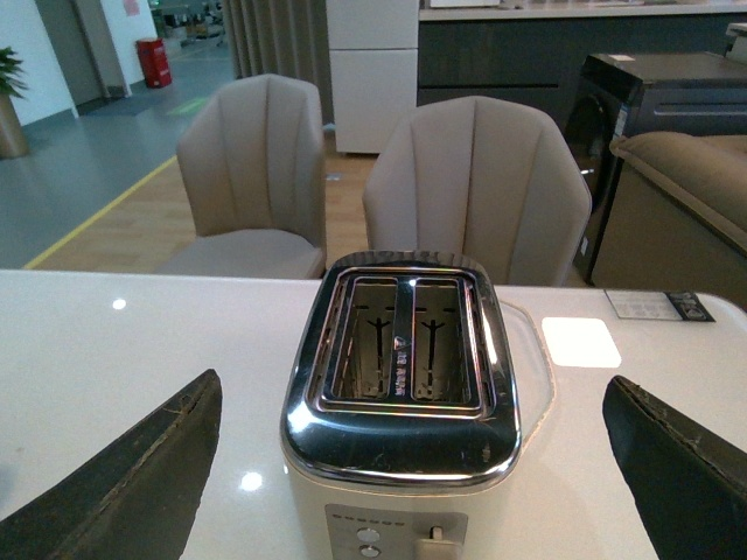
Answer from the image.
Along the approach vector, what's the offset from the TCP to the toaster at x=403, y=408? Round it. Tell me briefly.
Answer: I'd say 14 cm.
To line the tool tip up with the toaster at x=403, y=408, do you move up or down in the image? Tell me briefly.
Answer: Down in the wrist-cam view.
